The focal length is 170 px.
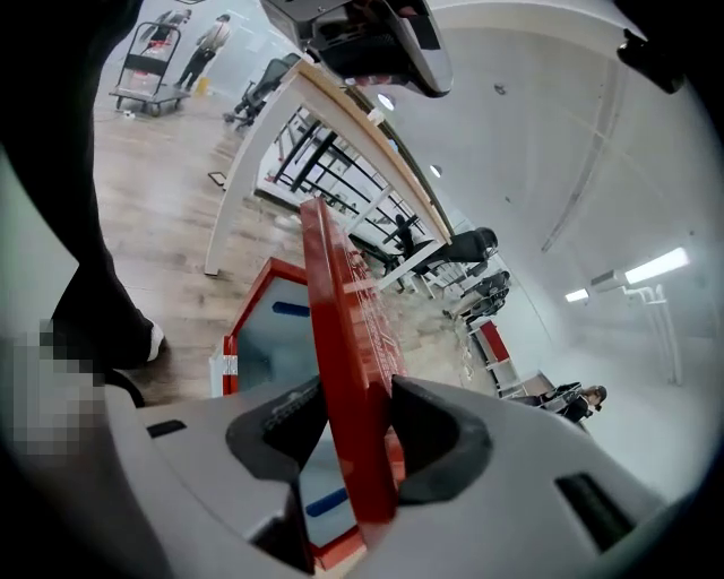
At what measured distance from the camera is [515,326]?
3.90 m

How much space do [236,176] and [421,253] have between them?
1.11 meters

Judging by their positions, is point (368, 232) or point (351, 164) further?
point (368, 232)

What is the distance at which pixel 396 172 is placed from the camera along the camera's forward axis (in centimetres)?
50.4

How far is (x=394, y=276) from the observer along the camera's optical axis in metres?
1.29

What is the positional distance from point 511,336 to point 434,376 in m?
4.41

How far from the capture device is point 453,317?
3504mm

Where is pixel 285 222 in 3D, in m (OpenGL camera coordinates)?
(-0.545, 0.513, -1.143)

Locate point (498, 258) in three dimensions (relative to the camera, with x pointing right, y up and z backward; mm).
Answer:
(4475, 1099, -4616)

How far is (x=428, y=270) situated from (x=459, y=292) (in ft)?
13.79

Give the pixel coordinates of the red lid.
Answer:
(338, 372)

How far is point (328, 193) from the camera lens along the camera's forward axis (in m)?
1.39

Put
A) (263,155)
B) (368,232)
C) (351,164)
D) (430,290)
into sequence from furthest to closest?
1. (430,290)
2. (368,232)
3. (351,164)
4. (263,155)

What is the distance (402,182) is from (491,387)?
16.405ft

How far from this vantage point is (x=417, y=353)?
149.6 centimetres

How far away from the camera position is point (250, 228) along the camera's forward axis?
2.839 feet

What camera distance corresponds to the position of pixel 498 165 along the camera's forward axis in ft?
10.29

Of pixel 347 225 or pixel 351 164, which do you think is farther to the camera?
pixel 347 225
